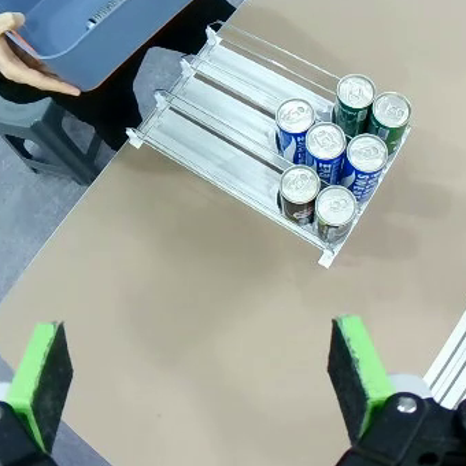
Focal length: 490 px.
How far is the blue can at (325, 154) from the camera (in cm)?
63.2
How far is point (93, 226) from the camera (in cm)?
78.2
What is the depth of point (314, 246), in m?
0.70
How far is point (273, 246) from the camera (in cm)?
71.8
